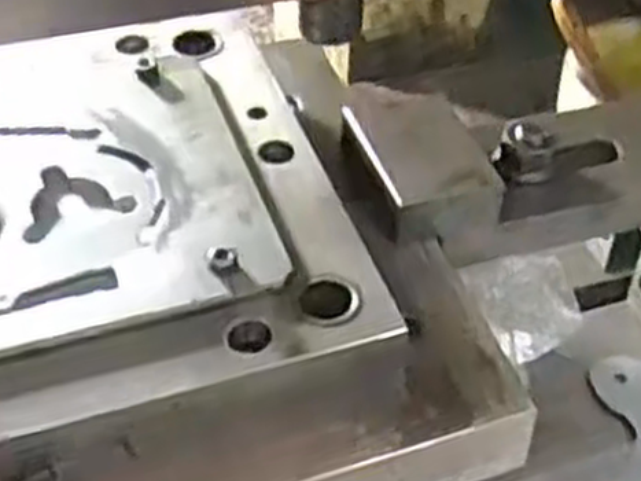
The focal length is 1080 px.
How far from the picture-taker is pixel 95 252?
1.727 feet

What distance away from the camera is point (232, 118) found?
60.4 cm

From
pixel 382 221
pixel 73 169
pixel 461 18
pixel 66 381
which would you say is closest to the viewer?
pixel 66 381

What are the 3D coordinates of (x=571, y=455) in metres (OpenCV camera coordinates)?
(0.161, 0.138, 0.679)

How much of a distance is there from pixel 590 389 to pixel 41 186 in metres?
0.384

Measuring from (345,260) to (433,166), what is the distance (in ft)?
0.355

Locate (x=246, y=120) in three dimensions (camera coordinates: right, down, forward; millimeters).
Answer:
(-41, -67, 606)

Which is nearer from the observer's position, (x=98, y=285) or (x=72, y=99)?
(x=98, y=285)

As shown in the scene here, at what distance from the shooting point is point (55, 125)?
597mm

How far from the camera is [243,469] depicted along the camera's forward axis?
1.691 feet

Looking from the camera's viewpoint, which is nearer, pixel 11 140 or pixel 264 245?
pixel 264 245

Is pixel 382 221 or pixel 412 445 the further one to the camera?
pixel 382 221

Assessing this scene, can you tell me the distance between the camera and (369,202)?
0.642 meters

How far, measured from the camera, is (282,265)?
51.7 centimetres

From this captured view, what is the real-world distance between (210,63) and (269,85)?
3.8 cm

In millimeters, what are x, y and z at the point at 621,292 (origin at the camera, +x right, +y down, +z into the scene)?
(230, 39, 807)

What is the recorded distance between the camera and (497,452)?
0.533 metres

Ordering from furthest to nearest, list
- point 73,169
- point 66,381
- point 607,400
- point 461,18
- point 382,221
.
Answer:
point 461,18 > point 607,400 > point 382,221 > point 73,169 > point 66,381

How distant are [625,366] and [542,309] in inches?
4.44

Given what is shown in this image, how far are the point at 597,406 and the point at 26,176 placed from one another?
0.392 meters

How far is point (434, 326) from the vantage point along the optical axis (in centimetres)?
55.9

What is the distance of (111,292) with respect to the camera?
0.509 metres

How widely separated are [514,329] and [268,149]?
0.189m
